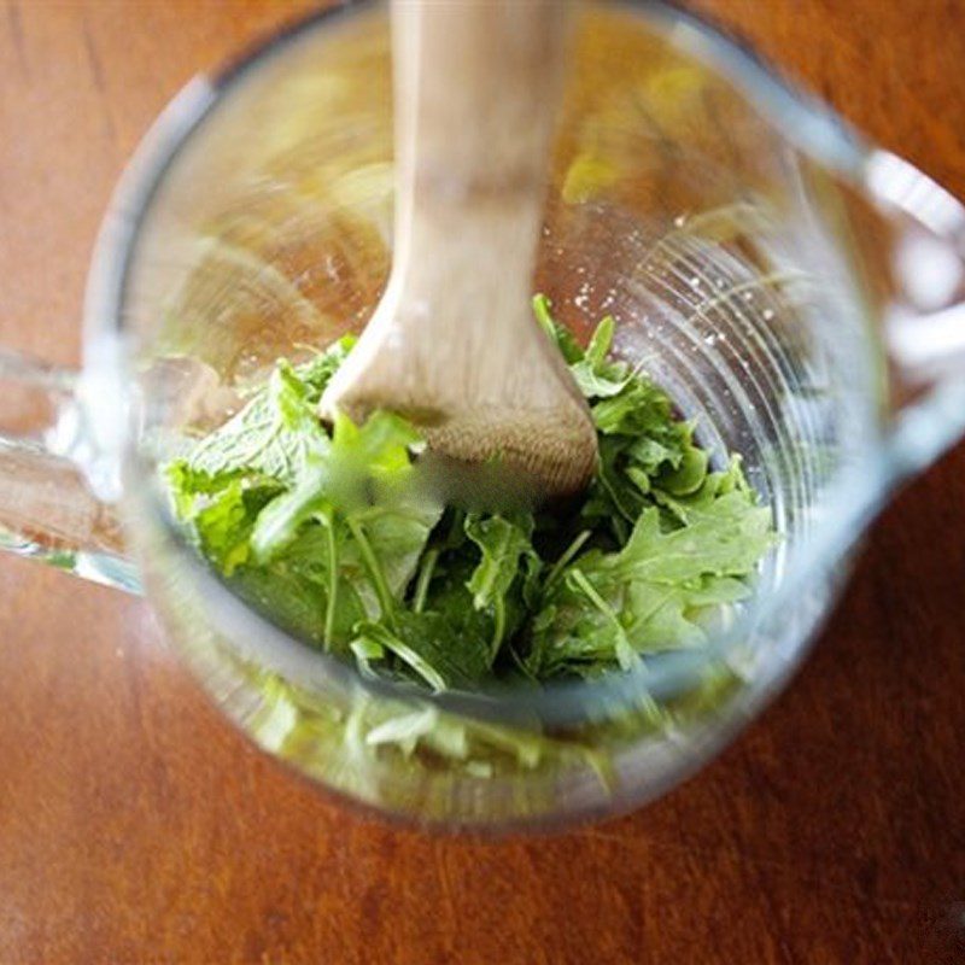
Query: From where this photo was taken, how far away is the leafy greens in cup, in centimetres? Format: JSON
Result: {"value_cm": 44.2}
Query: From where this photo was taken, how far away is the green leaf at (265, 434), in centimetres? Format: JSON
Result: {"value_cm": 42.7}
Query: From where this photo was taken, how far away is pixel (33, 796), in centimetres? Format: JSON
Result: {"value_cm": 47.5}
